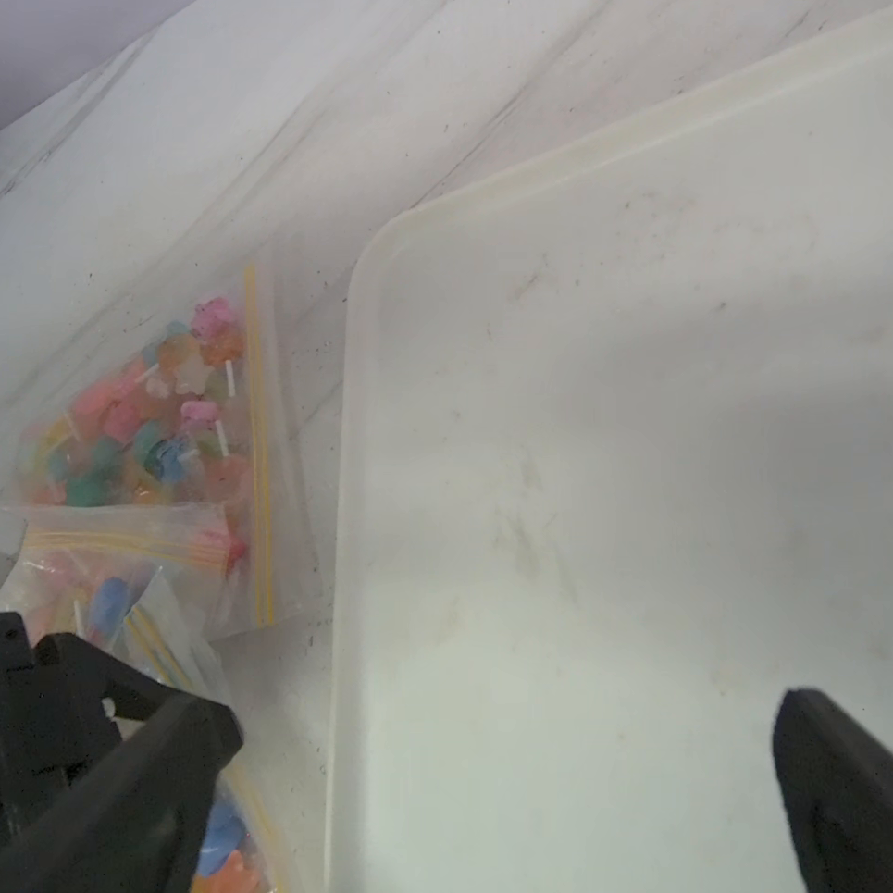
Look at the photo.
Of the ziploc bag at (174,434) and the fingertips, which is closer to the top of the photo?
the ziploc bag at (174,434)
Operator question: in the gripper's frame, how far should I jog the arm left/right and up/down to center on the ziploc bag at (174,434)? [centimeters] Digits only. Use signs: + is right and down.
-16.2, 8.1
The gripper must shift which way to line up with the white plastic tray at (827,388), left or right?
right
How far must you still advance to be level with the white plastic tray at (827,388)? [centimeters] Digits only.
10.6
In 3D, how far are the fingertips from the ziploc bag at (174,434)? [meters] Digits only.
0.276
